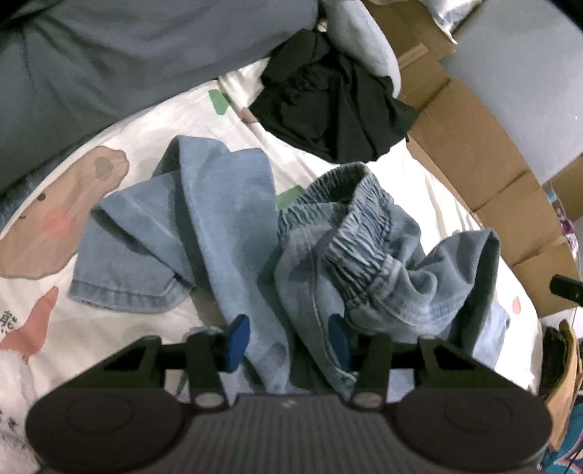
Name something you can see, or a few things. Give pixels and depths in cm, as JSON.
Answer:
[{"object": "blue jeans", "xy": [226, 233], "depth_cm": 22.9}, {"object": "black garment", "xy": [328, 106], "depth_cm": 37.2}, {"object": "white bed sheet", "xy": [430, 190], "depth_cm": 47.8}]

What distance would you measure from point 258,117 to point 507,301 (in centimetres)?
65.2

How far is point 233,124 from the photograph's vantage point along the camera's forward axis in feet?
1.098

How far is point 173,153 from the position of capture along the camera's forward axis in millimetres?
238

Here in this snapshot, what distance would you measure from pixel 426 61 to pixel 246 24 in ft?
1.536

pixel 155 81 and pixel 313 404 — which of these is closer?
pixel 313 404

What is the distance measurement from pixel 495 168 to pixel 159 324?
76.9 centimetres

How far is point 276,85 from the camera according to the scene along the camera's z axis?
1.170 feet

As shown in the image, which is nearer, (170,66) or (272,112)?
(170,66)

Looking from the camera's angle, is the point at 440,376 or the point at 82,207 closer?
the point at 440,376

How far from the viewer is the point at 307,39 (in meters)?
0.345

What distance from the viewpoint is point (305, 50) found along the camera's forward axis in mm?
348

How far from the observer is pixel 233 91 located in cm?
34.9

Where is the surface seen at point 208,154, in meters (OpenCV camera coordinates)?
(-0.077, -0.091, 0.236)

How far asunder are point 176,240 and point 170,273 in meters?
0.029

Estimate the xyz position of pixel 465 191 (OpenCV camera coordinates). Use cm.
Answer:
(48.3, -16.3, 61.3)

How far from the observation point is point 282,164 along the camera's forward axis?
0.329m

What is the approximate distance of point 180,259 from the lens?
21.9 cm
